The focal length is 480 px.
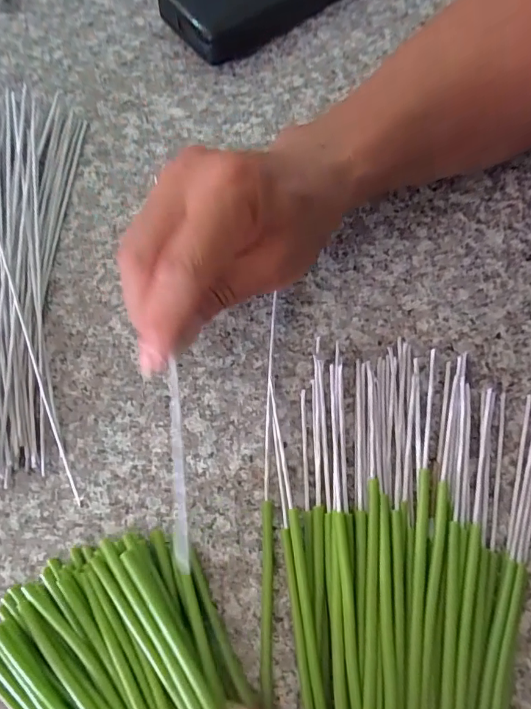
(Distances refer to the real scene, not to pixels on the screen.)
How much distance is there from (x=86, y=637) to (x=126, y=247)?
181 mm

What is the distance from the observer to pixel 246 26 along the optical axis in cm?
36.5

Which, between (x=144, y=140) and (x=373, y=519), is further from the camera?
(x=144, y=140)

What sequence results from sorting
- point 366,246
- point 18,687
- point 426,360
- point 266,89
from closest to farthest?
1. point 18,687
2. point 426,360
3. point 366,246
4. point 266,89

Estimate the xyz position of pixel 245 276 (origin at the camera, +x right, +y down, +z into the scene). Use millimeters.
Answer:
(-11, -33, 226)

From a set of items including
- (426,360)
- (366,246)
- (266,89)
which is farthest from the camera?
(266,89)

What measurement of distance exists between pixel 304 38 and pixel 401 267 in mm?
202

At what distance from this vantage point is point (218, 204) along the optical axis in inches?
7.80

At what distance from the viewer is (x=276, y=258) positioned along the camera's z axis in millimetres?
231

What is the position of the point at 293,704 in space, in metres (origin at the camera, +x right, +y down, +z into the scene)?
(0.014, 0.171, 0.210)

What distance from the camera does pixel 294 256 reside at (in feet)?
0.794

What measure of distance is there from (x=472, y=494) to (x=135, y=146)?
1.013ft

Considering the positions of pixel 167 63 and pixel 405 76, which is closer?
pixel 405 76

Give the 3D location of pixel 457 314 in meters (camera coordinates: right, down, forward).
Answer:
(0.113, -0.020, 0.304)

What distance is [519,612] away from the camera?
0.234 metres

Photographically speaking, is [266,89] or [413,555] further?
[266,89]

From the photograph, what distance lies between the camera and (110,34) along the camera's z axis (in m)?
0.395

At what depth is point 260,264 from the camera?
22.7cm

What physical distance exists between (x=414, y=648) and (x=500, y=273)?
22.3 centimetres

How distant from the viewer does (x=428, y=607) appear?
8.90 inches

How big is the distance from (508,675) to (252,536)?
13.9 centimetres

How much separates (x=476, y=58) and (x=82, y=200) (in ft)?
0.797

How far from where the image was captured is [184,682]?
18.5cm
